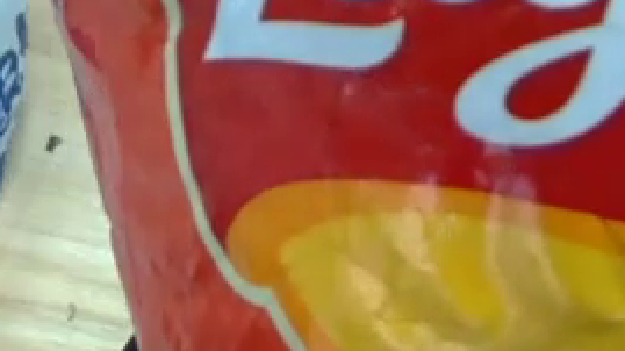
The camera is separated from the spot at pixel 419,149 by 52 millimeters.
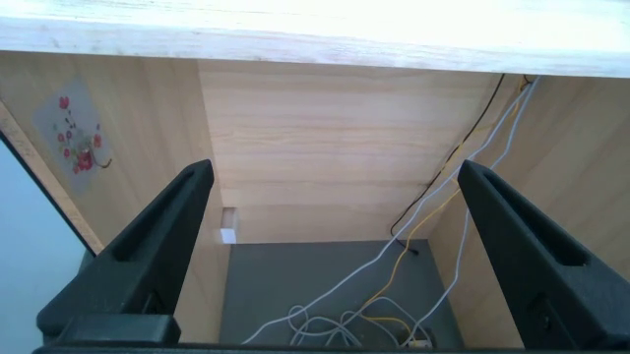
The camera is separated from the spot at pixel 512,129 by 740 millimeters.
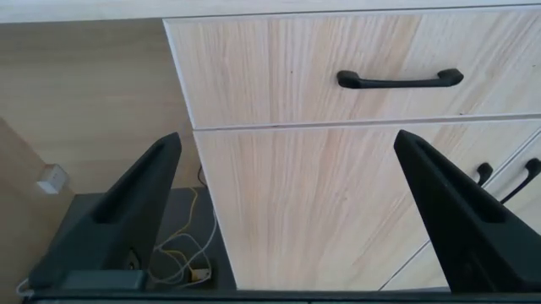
The camera is separated from the spot at pixel 506,138 by 389 millimeters.
